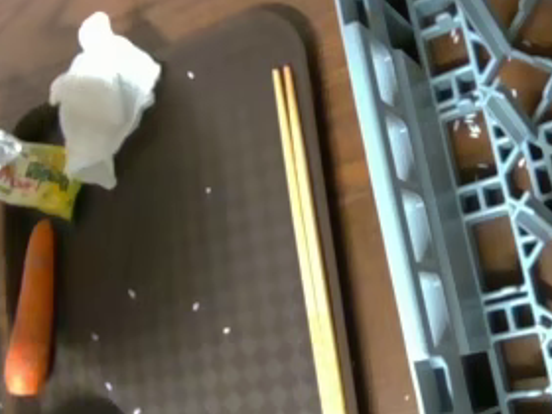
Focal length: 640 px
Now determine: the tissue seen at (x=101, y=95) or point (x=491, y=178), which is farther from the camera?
the tissue seen at (x=101, y=95)
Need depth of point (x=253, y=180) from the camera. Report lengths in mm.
about 439 mm
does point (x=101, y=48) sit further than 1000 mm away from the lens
no
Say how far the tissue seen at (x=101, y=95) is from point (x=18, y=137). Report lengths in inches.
about 4.6 in
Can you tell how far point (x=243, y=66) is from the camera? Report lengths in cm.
about 45.9 cm
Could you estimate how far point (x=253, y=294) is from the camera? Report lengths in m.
about 0.425 m
